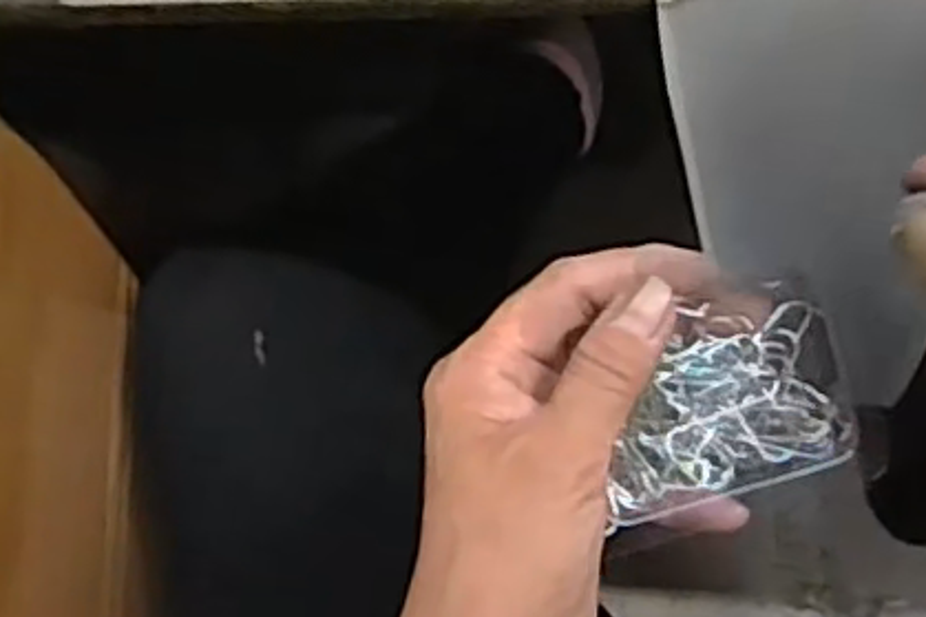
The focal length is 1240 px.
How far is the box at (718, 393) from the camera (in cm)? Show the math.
Endpoints: (607, 489), (854, 414)
True span ≈ 7.5 cm
Span in the image = √((854 - 607)² + (489 - 414)²) = 258 px
Distance = focal length · true span / span in the image = 1240 · 7.5 / 258 = 36.0 cm
